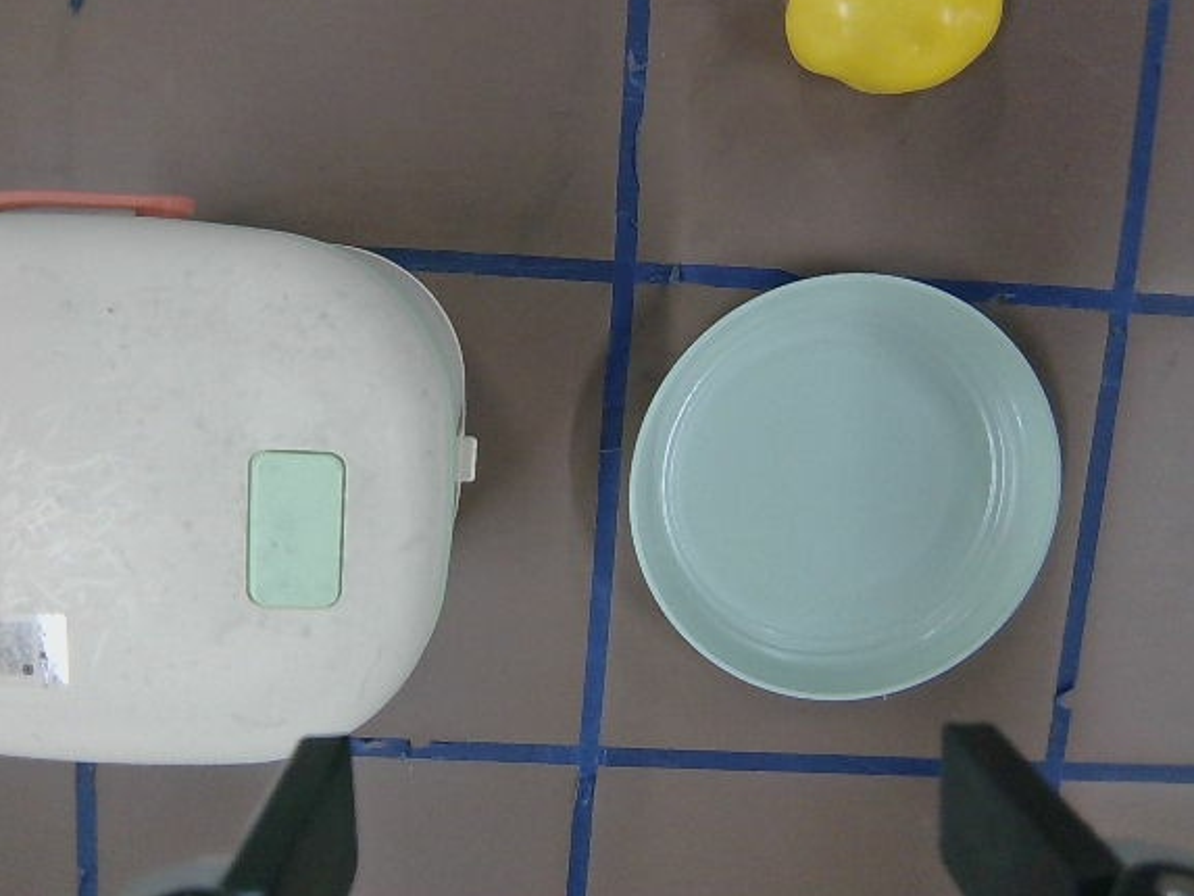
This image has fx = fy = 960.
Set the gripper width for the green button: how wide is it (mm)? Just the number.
26
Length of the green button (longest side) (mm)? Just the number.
44
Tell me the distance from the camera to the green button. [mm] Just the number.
268
